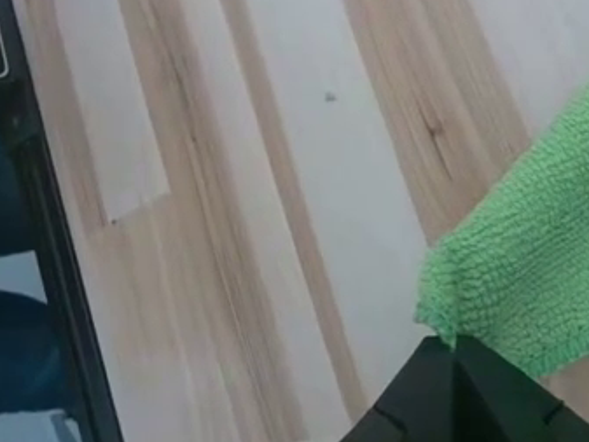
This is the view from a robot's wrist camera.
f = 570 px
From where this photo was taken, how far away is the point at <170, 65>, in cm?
Approx. 22.4 cm
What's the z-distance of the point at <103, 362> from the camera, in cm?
Approx. 23.2 cm
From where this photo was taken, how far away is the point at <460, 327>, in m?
Approx. 0.126 m
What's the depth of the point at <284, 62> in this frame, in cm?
Approx. 19.9 cm
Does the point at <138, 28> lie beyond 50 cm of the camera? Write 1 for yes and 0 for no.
0
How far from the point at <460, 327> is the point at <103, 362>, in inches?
Approx. 6.2 in
